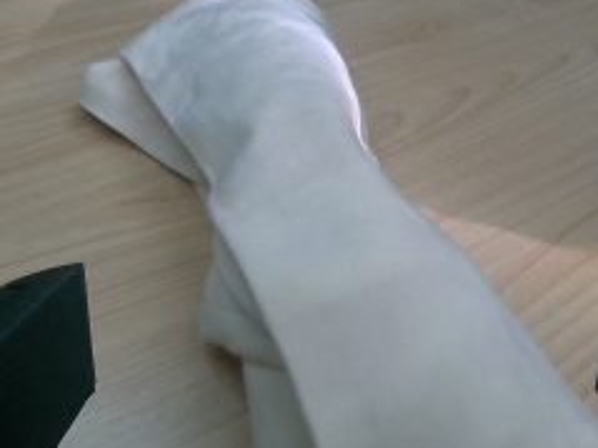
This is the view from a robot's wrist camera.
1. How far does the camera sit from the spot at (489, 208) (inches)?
9.1 in
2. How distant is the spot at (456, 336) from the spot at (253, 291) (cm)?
5.1 cm
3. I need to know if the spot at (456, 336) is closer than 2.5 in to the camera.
no
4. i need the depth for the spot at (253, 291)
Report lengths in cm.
13.8 cm
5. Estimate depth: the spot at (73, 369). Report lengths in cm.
8.5 cm
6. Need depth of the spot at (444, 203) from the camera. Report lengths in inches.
9.0 in
